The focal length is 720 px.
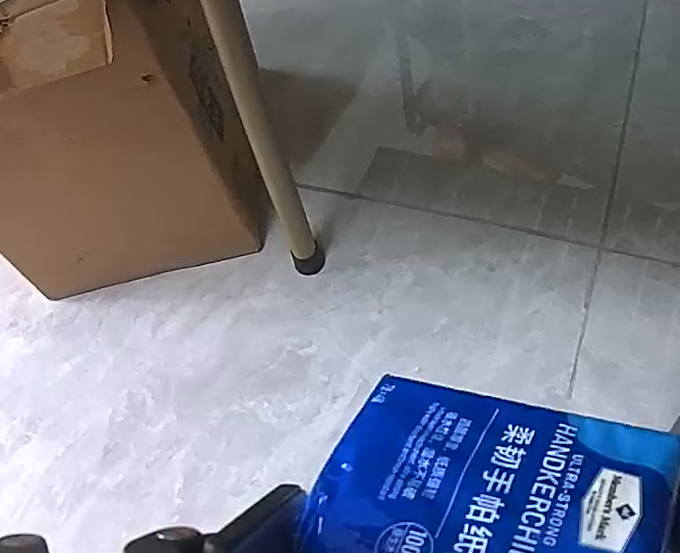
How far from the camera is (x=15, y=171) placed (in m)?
0.45

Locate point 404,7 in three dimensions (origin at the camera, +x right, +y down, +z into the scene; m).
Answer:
(0.056, -0.275, 0.697)

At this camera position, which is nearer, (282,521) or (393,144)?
(282,521)

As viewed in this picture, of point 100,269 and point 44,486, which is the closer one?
point 44,486

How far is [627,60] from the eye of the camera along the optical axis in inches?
24.23

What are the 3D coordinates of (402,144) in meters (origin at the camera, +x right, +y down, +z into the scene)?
(0.051, -0.114, 0.611)

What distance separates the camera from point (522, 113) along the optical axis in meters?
0.60

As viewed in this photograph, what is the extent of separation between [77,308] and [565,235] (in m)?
0.41

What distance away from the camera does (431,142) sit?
60.6 centimetres

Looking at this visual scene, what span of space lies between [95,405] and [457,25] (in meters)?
0.48

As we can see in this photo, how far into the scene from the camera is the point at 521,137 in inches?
23.31

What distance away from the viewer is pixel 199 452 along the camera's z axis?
515mm

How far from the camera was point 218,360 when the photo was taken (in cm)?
54.6

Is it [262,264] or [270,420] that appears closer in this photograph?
[270,420]

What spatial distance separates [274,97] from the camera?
2.182ft

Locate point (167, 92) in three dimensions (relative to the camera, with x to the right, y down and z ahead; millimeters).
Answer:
(-107, -110, 416)

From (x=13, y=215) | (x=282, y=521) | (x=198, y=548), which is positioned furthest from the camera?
(x=13, y=215)

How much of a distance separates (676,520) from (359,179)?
500 millimetres

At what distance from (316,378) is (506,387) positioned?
138 millimetres

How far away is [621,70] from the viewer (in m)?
0.61

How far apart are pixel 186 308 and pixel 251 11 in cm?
34.9

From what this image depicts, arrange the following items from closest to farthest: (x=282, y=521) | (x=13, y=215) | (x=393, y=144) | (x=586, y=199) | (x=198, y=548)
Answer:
(x=198, y=548) → (x=282, y=521) → (x=13, y=215) → (x=586, y=199) → (x=393, y=144)

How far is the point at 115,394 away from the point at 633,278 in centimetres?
41.4
